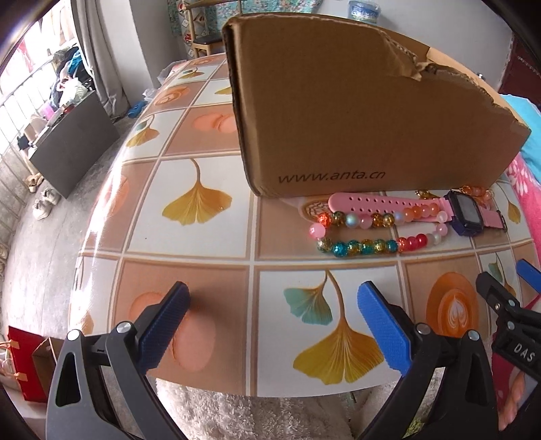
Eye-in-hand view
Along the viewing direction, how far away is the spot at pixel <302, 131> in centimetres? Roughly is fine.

12 cm

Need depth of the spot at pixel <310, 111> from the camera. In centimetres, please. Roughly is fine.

11 cm

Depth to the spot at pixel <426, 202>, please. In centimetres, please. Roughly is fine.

18 cm

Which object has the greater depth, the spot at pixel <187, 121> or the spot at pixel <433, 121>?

the spot at pixel <187, 121>

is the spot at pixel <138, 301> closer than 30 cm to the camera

yes

